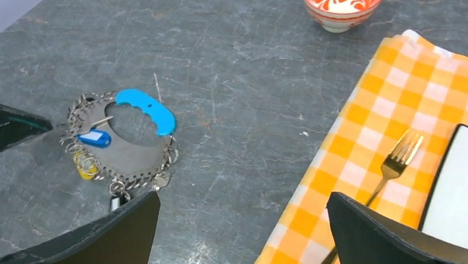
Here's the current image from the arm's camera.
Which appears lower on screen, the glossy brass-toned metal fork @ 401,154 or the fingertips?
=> the fingertips
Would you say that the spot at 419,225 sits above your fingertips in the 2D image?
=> no
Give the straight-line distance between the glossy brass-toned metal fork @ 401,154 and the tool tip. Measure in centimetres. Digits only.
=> 27.4
